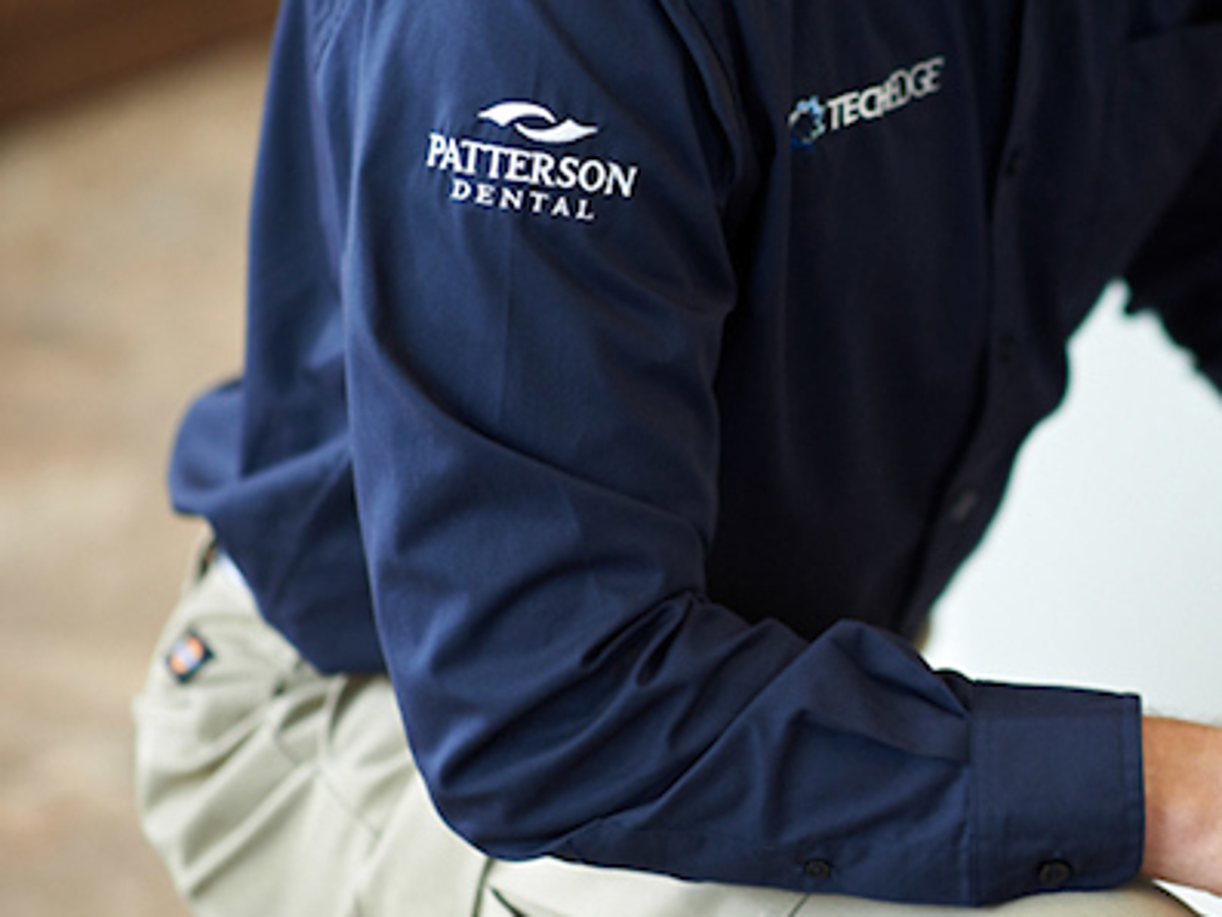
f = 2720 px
Give me the range from the camera to pixel (1103, 63). Answer in meters.
Answer:
Depth: 1.48 metres.
Estimate the distance between the camera and the jacket cuff at (1054, 789). Answer in meters.
Answer:
That's 1.22 metres.
Estimate the camera's range to the bird swoosh logo at (543, 118). Answer in meters.
Answer:
Close to 1.15 metres.
Not the pixel distance, the real one: how far is the jacket cuff at (1054, 789) from the embroidered patterson dental logo at (530, 167), in meters?
Answer:
Looks like 0.36 metres.
What distance separates the embroidered patterson dental logo at (530, 167) from the camera, in meters?
Answer:
The camera is 1.15 metres from the embroidered patterson dental logo at (530, 167).
